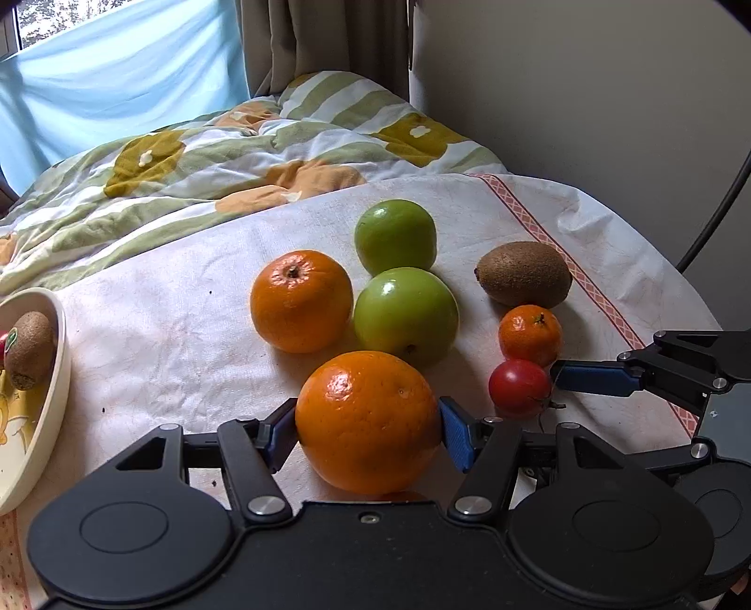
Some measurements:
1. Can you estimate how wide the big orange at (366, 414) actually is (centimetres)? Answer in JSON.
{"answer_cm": 5.2}
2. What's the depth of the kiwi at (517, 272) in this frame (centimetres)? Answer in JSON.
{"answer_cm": 19.8}
